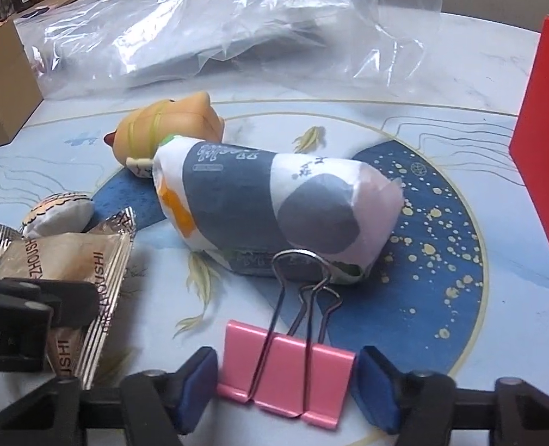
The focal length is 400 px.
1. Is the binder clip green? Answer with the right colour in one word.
Pink
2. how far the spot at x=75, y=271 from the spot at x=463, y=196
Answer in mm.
Somewhere around 219 mm.
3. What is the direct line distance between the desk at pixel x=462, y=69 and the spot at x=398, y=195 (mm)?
Just about 284 mm.
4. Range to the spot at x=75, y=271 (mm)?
171 mm or so.
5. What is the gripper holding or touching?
A pink binder clip is between the gripper's fingers, though it's not clear whether they are touching it.
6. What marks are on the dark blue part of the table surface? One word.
Spots
